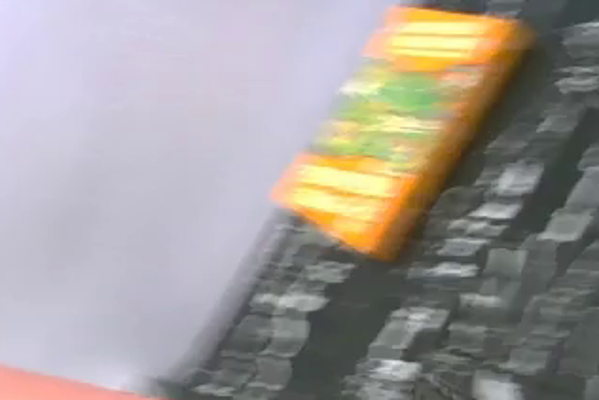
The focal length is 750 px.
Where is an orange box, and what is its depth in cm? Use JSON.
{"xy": [408, 124], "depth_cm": 59.0}
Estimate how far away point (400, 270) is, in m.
0.57
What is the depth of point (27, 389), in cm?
22.8
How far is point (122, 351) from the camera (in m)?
0.80
